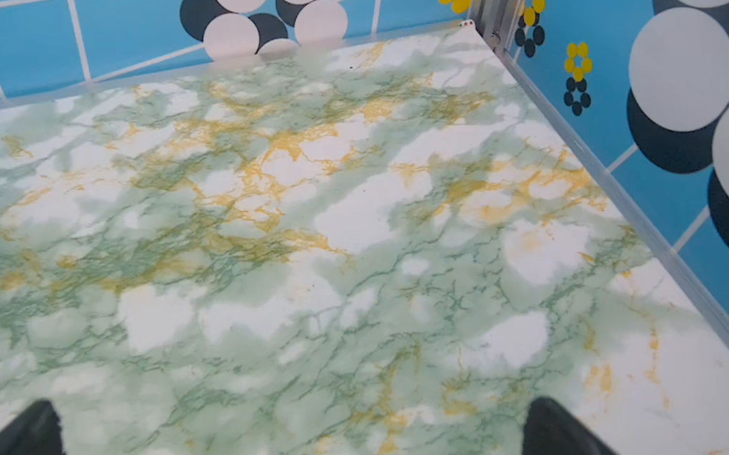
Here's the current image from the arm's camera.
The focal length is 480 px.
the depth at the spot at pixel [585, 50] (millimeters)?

427 millimeters

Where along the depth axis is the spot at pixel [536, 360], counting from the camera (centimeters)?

28.9 centimeters

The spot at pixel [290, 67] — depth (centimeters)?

41.4 centimeters

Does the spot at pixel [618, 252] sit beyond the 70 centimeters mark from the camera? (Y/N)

N

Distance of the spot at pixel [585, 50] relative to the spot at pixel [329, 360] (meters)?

0.327 meters

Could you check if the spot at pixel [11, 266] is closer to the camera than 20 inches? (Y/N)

Y

